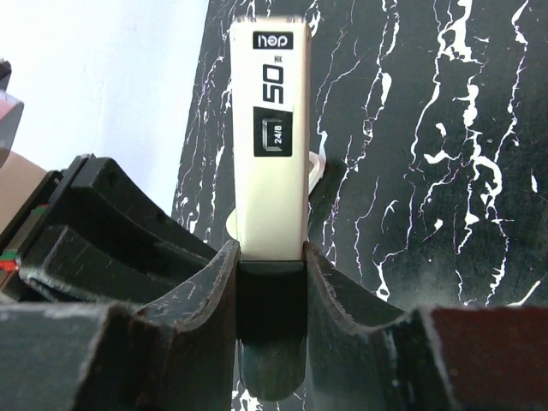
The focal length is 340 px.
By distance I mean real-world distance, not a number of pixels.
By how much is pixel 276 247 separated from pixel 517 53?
0.21m

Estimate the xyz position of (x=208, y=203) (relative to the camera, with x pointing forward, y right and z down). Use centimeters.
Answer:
(45.5, -9.3, -0.8)

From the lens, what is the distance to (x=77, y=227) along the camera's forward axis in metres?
0.15

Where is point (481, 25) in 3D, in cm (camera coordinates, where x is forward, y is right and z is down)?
(22.7, 14.0, -12.6)

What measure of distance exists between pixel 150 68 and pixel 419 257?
0.48 metres

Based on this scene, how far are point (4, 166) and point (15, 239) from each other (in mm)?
33

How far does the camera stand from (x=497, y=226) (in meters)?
0.21

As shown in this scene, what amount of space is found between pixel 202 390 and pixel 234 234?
24.4 cm

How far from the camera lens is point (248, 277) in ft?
0.40

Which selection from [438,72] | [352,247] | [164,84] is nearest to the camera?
[438,72]

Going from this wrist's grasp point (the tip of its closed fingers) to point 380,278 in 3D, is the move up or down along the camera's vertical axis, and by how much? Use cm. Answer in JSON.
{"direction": "down", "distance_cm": 3.5}

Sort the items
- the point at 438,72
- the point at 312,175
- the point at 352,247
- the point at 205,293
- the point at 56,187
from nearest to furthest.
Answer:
the point at 205,293
the point at 56,187
the point at 438,72
the point at 352,247
the point at 312,175

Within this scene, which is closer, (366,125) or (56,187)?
(56,187)

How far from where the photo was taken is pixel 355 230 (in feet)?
0.92

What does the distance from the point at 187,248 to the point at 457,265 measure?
0.568 feet

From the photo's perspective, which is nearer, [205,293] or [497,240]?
[205,293]

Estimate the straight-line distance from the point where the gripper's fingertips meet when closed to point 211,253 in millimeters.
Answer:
53

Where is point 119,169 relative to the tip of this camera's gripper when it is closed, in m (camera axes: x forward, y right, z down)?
(0.015, -0.076, -0.039)

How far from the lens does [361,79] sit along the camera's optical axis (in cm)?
29.5

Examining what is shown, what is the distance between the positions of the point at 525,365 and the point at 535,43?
248 mm

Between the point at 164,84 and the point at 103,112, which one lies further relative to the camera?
the point at 164,84

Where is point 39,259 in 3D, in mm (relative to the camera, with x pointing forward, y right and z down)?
(120, -86, 18)

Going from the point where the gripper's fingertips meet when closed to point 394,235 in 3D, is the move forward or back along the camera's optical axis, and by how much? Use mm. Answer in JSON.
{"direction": "forward", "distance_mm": 107}

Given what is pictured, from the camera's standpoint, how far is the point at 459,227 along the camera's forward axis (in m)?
0.22

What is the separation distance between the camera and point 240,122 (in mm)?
112

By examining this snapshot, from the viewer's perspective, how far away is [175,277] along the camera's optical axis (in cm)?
18.9

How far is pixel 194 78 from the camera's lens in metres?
0.53
